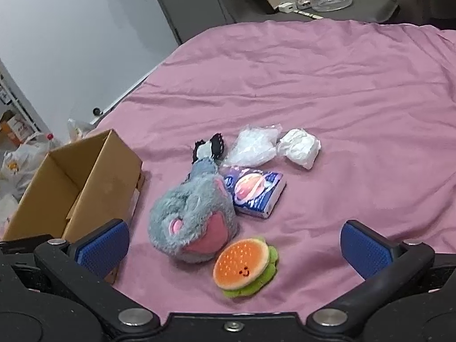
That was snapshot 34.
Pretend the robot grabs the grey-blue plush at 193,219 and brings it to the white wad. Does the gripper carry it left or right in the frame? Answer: right
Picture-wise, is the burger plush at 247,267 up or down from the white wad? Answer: down
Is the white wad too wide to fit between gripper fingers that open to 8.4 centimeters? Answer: no
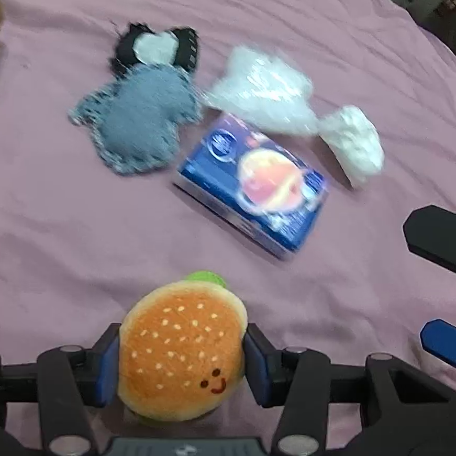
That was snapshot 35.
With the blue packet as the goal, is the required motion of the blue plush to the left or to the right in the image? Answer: right
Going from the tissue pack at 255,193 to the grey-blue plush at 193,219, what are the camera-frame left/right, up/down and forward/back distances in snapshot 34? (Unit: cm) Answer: left 6 centimeters / down 2 centimeters / back 5 centimeters
